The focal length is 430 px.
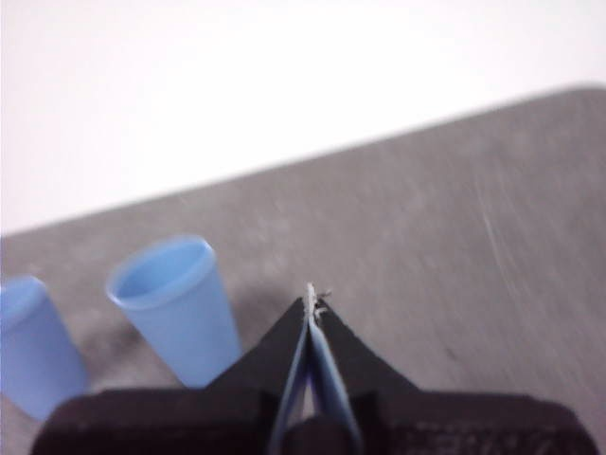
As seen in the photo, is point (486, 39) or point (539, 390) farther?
point (486, 39)

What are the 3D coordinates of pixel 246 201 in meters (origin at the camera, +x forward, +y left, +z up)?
(0.693, 0.104, 0.040)

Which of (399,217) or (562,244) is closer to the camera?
(562,244)

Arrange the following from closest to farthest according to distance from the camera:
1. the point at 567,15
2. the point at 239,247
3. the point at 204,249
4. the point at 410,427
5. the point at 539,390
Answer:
the point at 410,427 → the point at 539,390 → the point at 204,249 → the point at 239,247 → the point at 567,15

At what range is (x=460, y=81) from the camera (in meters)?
0.72

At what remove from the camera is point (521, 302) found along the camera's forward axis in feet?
1.14

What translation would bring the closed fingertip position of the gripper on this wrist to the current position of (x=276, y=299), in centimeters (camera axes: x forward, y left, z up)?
(31.0, 3.6, -5.0)

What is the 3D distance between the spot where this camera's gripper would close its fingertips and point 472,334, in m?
0.24

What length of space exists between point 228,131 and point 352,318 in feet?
1.61

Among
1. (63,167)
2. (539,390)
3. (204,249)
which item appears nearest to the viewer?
(539,390)

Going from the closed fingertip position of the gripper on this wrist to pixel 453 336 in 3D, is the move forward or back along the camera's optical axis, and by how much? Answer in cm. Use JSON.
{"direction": "forward", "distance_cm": 20.3}

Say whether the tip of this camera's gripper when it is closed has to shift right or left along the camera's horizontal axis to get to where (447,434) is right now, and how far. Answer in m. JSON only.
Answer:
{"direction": "right", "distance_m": 0.017}

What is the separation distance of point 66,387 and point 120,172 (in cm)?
50.5

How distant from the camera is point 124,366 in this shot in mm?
416

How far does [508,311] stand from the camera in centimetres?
34.4

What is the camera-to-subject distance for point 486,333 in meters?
0.33

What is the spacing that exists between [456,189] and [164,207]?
1.663 ft

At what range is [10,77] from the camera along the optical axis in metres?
0.71

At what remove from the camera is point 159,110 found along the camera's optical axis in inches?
29.27

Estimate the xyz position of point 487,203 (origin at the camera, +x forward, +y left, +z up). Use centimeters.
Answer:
(49.3, -20.3, 2.6)

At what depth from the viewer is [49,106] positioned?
0.74m

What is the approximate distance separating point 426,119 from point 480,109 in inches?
3.65

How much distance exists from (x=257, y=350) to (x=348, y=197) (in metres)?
0.52

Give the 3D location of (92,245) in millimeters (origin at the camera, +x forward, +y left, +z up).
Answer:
(697, 354, -33)

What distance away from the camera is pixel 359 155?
0.74 m

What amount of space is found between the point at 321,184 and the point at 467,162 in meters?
0.22

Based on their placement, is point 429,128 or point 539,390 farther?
point 429,128
